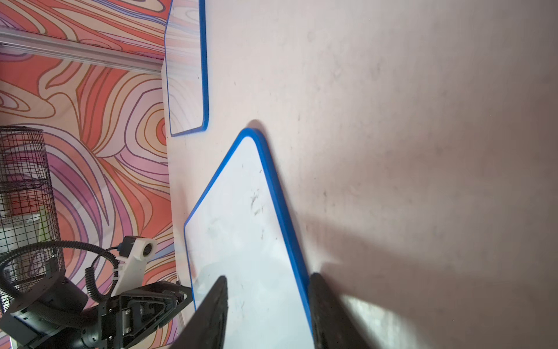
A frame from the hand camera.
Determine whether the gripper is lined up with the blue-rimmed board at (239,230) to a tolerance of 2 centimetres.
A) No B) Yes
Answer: A)
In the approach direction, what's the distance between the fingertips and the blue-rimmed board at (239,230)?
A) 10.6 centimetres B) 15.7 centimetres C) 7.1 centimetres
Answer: C)
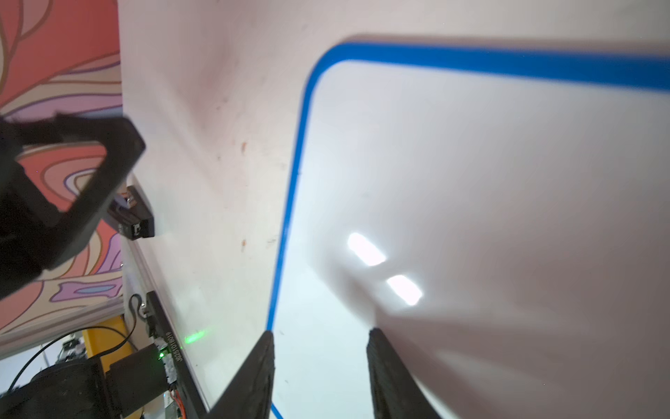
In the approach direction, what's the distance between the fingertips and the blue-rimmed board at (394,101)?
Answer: 2.6 centimetres
